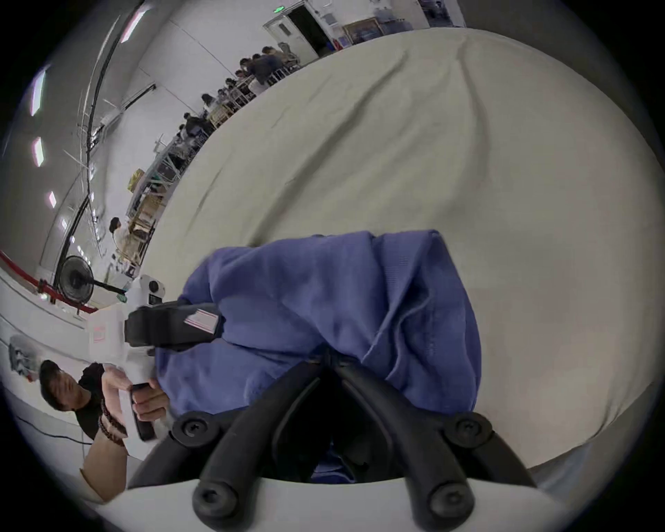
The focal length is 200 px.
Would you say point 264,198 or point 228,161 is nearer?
point 264,198

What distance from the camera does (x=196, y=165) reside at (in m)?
0.764

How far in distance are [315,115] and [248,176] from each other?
15.5 cm

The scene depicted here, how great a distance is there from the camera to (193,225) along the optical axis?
0.361 meters

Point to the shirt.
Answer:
[341, 299]

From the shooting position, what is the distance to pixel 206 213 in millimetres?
337

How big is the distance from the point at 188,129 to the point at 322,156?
6.417m

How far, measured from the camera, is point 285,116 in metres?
0.349

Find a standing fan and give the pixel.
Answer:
(74, 279)

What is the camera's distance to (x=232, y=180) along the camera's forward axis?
1.074 ft

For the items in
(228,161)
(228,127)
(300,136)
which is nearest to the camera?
(300,136)

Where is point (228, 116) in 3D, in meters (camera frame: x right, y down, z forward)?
(-2.650, -3.796, 3.593)

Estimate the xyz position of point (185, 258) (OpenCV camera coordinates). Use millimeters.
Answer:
(-293, -16, 322)

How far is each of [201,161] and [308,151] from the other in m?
0.882

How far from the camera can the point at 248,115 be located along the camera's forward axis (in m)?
0.626

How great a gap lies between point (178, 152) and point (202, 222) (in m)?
7.338

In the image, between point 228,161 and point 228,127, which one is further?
point 228,127

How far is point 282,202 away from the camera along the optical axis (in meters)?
0.208

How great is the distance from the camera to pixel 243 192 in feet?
0.904
